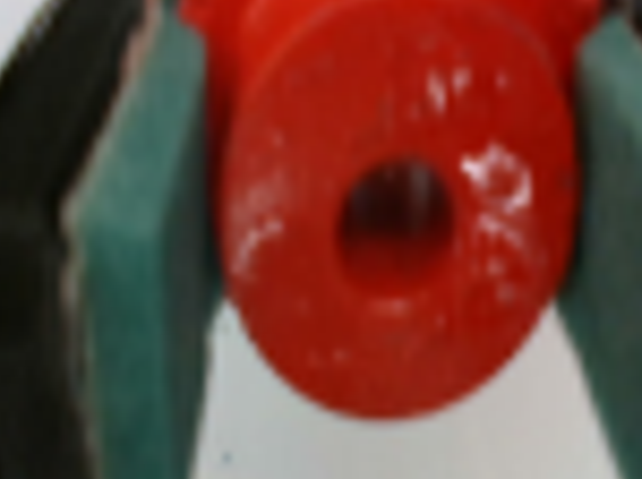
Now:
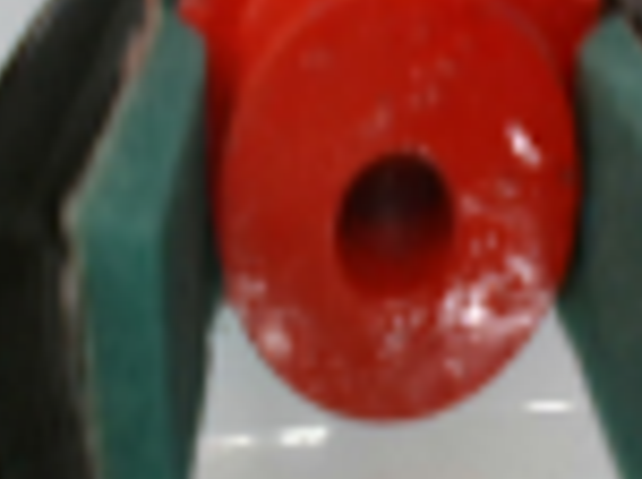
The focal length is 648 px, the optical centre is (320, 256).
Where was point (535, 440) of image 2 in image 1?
[564, 437]
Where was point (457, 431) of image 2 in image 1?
[498, 435]
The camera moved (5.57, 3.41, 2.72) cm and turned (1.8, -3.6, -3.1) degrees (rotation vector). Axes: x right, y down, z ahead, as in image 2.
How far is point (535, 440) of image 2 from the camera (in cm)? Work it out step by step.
Same point in image 1: (564, 437)
Lens distortion: too large to triangulate
Depth ≈ 37.8 cm
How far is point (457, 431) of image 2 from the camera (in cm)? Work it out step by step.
Same point in image 1: (498, 435)
Lens distortion: too large to triangulate
Depth ≈ 37.5 cm
